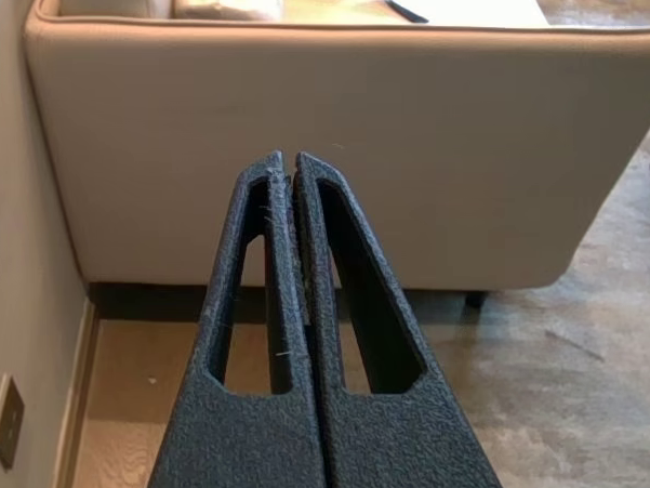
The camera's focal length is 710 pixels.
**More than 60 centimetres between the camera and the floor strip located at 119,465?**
Yep.

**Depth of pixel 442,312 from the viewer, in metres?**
1.436 metres.

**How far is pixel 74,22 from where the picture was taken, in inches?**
32.4 inches.

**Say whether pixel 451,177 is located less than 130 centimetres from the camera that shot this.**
Yep.

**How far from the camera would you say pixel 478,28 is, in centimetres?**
90.4 centimetres.

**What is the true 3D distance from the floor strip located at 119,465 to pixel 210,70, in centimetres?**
68.1 centimetres.

